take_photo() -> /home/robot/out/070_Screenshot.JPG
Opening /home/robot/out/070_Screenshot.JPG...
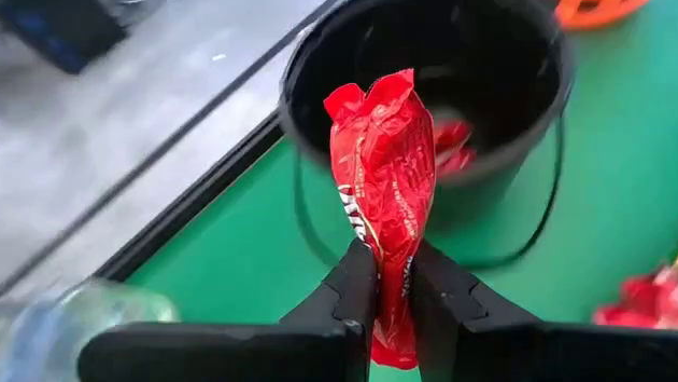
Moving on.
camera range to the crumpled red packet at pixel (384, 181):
0.09 m
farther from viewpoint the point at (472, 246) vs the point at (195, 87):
the point at (195, 87)
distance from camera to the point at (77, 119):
2.03 m
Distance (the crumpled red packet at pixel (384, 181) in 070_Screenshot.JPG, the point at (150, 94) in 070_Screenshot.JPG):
2.24 m
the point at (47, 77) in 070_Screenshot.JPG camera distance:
2.36 m
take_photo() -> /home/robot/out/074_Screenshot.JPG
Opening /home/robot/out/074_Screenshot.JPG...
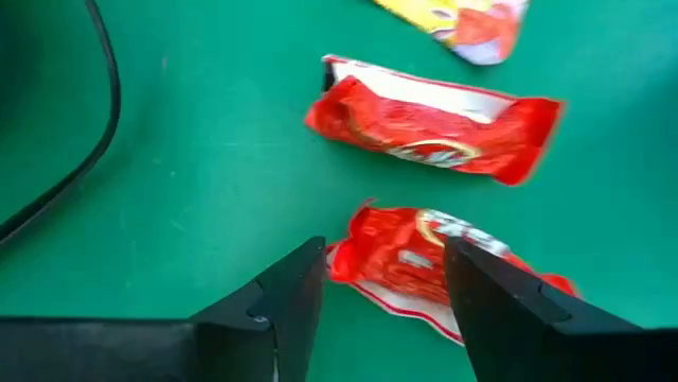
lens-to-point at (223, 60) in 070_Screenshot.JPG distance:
1.95 m
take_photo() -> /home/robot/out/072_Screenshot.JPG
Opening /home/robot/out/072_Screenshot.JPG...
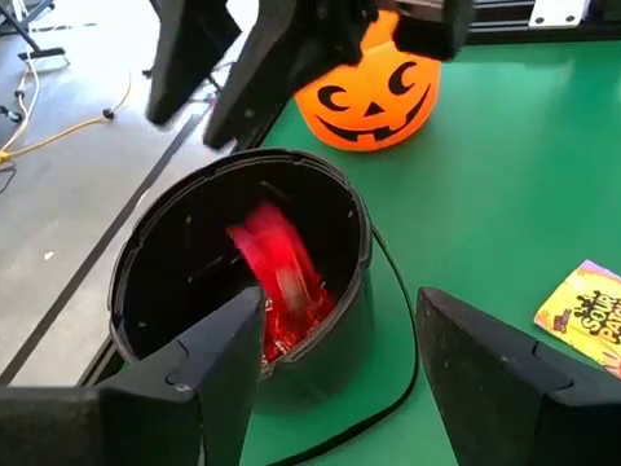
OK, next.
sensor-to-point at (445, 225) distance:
0.39 m
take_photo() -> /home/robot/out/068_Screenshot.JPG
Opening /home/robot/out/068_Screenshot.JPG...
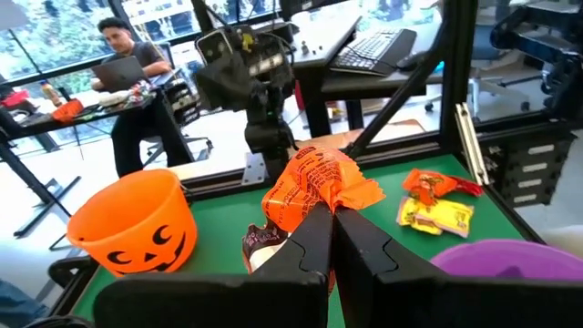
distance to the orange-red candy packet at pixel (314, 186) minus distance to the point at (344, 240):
0.04 m
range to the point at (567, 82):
0.54 m
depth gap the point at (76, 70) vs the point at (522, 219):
2.58 m
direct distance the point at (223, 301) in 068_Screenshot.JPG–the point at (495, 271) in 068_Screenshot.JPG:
0.34 m
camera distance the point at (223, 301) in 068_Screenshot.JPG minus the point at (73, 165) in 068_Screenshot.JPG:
-3.08 m
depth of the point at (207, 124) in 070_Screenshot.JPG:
1.72 m
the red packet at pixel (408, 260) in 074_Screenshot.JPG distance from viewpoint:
0.11 m
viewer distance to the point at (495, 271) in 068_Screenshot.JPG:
0.29 m
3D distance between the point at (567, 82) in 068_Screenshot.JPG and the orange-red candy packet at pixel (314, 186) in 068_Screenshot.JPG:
0.67 m
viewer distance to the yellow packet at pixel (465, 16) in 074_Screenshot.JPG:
0.14 m
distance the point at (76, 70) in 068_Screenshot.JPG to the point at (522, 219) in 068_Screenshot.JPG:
3.81 m
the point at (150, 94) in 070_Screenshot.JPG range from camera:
1.97 m
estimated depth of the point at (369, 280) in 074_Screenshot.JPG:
0.12 m
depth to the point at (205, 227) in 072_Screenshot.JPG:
0.35 m
